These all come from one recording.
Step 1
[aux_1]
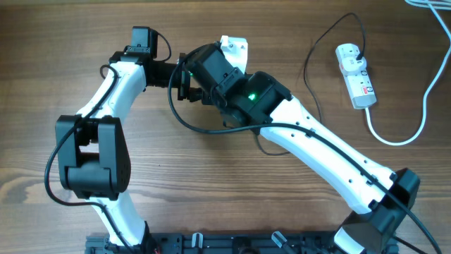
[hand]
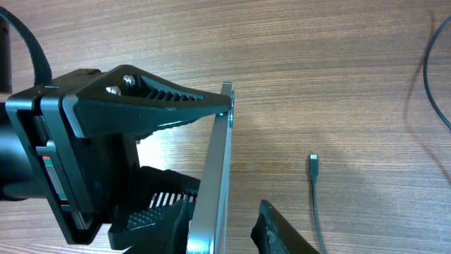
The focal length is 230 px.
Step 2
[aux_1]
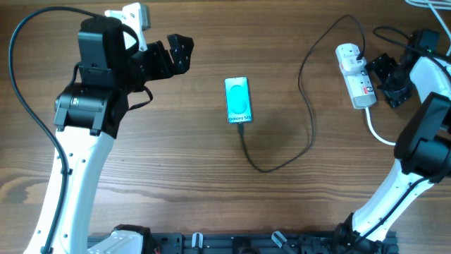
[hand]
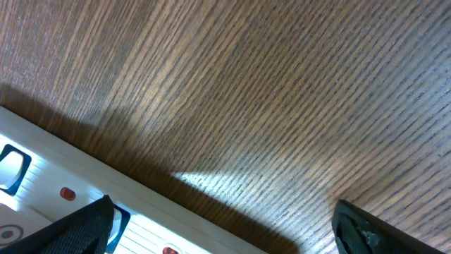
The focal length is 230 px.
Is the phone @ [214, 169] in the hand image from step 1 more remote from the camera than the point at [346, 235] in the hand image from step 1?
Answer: No.
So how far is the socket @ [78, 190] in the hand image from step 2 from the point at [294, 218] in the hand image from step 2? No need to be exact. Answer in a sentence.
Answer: I get 10 cm.
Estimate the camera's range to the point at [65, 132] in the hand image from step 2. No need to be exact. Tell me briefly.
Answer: Close to 12 cm.
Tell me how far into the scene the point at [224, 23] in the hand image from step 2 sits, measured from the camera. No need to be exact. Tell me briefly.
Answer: 9 cm.
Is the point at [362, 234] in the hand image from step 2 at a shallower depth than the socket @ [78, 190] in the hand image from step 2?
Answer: Yes.
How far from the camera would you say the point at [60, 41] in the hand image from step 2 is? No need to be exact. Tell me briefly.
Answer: 11 cm from the camera.
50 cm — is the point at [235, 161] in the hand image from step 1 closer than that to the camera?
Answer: Yes.
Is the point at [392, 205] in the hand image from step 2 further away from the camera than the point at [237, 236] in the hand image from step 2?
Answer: No.
